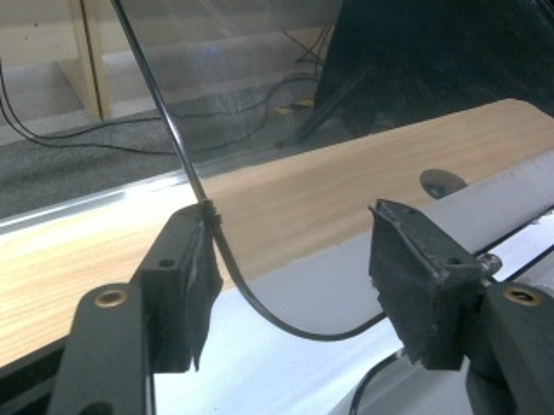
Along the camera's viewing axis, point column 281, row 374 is 17.9 cm out.
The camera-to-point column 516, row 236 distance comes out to 13.2 cm.
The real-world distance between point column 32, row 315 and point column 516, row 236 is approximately 22.7 cm.
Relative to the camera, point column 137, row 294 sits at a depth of 6.8 cm.
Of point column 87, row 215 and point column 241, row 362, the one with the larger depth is point column 87, row 215.
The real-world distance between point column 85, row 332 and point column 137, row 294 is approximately 1.1 cm.
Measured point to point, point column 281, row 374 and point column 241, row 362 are 2.0 cm apart.
